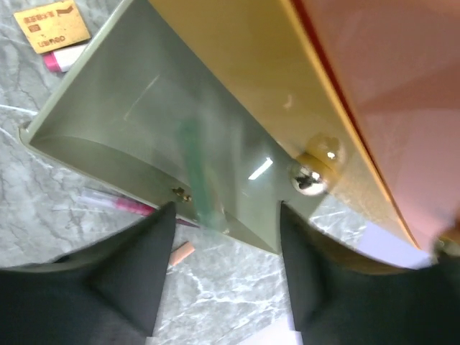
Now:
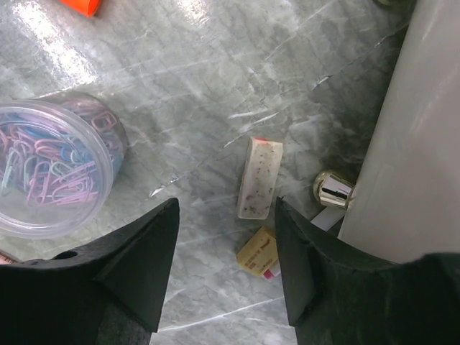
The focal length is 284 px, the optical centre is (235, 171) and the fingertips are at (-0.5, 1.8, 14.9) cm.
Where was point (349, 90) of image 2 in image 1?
out of view
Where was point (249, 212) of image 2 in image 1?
out of view
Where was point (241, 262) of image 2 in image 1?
[19, 14]
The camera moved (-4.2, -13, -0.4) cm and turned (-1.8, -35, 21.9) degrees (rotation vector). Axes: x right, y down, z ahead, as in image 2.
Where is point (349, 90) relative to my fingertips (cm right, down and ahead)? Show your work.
In image 1: out of view, so can't triangulate
Depth by eye ≈ 18.1 cm
Right of the camera = (x - centre x) · depth / focal length = (349 - 235) · 18.1 / 284 = 7.3 cm
Down from the camera = (y - centre y) · depth / focal length = (90 - 171) · 18.1 / 284 = -5.2 cm
From the fingertips = (right, down, depth) - fingertips = (7.3, -5.2, 18.1) - (-0.5, 1.8, 14.9) = (7.8, -7.0, 3.2) cm
Is that point where the fingertips would close? no
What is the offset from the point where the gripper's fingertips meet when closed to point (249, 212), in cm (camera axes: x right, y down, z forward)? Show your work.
In image 1: out of view, so can't triangulate
Depth by eye ≈ 18.7 cm
Right of the camera = (x - centre x) · depth / focal length = (249 - 235) · 18.7 / 284 = 0.9 cm
Down from the camera = (y - centre y) · depth / focal length = (212 - 171) · 18.7 / 284 = 2.7 cm
From the fingertips = (right, down, depth) - fingertips = (0.9, 2.7, 18.7) - (-0.5, 1.8, 14.9) = (1.4, 0.9, 3.8) cm
Is that point where the fingertips would close? no
